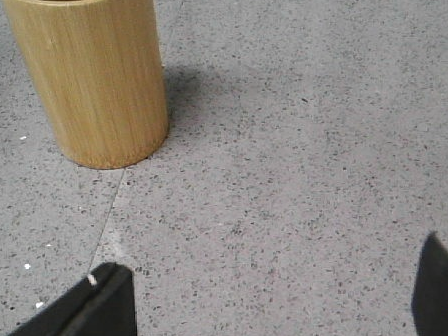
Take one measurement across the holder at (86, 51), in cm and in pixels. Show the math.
True size ≈ 7.8 cm
Opposite edges: (23, 55), (158, 43)
Size in the image = √((158 − 23)² + (55 − 43)²) = 136 px
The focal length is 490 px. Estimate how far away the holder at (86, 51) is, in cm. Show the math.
Depth = focal length × true size / size in the image = 490 × 7.8 / 136 = 28.1 cm
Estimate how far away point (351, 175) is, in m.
0.35
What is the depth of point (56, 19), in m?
0.25
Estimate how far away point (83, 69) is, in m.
0.28
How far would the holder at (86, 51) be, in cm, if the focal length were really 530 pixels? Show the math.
Depth = focal length × true size / size in the image = 530 × 7.8 / 136 = 30.4 cm
